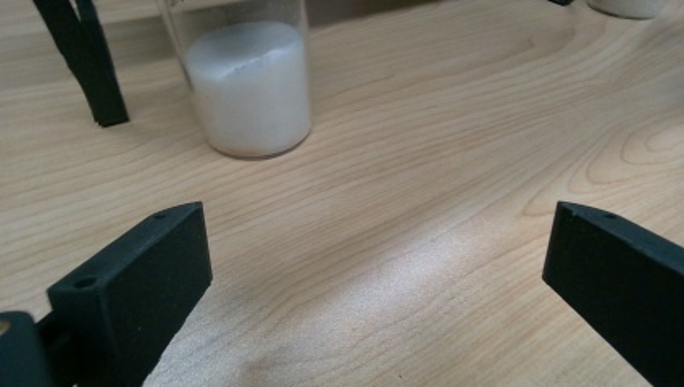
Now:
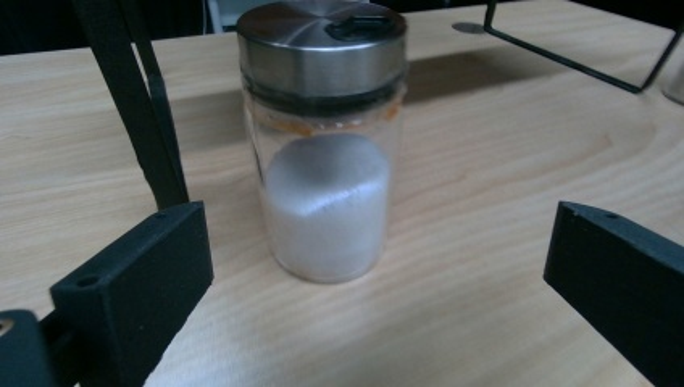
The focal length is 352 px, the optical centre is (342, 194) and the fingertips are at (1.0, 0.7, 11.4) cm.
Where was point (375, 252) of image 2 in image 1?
[299, 126]
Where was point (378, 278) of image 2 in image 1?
[304, 153]
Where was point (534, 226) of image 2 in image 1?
[453, 110]
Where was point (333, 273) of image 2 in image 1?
[259, 146]
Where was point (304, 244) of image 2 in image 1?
[226, 113]
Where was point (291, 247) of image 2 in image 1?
[216, 120]
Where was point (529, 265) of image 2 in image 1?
[444, 137]
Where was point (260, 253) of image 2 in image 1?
[195, 142]
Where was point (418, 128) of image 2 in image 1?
[353, 39]
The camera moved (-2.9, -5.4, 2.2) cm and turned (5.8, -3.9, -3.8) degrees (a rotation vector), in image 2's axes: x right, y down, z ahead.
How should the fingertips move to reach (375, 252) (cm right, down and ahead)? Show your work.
Match in image 1: (299, 126)
Lens distortion: small
Without the rotation = (299, 126) rotated by (-5.8, 3.9, 3.8) degrees = (327, 161)
Parallax in y = 161 - 252 = -91 px
Pixels from centre = 161 - 194 = -33 px
Depth = (focal length * move down - pixels from centre * move ahead) / parallax = (352 * (-5.4) - (-33) * 2.2) / (-91) = (-1900.8 - (-72.6)) / (-91) = -1828.2 / (-91) = 20.1 cm
Right of the camera = (x - centre x) * depth / focal length = (375 - 342) * 20.1 / 352 = 1.9 cm
Down from the camera = (y - centre y) * depth / focal length = (252 - 194) * 20.1 / 352 = 3.3 cm
From the fingertips = (right, down, depth) - fingertips = (1.9, 3.3, 20.1) - (1.0, 0.7, 11.4) = (0.9, 2.6, 8.7) cm
If I closed now, would that point be between the fingertips? no
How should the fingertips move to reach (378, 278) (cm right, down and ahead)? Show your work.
Match in image 1: (304, 153)
Lens distortion: small
Without the rotation = (304, 153) rotated by (-5.8, 3.9, 3.8) degrees = (330, 187)
Parallax in y = 187 - 278 = -91 px
Pixels from centre = 187 - 194 = -7 px
Depth = (focal length * move down - pixels from centre * move ahead) / parallax = (352 * (-5.4) - (-7) * 2.2) / (-91) = (-1900.8 - (-15.4)) / (-91) = -1885.4 / (-91) = 20.7 cm
Right of the camera = (x - centre x) * depth / focal length = (378 - 342) * 20.7 / 352 = 2.1 cm
Down from the camera = (y - centre y) * depth / focal length = (278 - 194) * 20.7 / 352 = 4.9 cm
From the fingertips = (right, down, depth) - fingertips = (2.1, 4.9, 20.7) - (1.0, 0.7, 11.4) = (1.1, 4.2, 9.3) cm
If I closed now, would that point be between the fingertips? no
